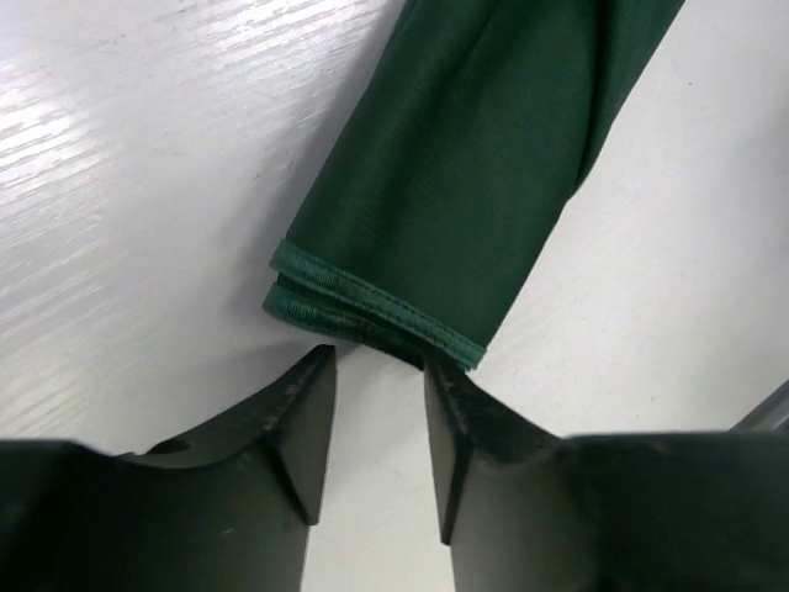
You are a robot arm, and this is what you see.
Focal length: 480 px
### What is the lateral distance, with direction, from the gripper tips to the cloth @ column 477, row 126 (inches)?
1.1 inches to the right.

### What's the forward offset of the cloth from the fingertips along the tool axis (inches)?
1.7 inches.

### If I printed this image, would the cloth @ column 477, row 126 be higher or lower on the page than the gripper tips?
Higher.

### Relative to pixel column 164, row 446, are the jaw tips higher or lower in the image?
Higher.

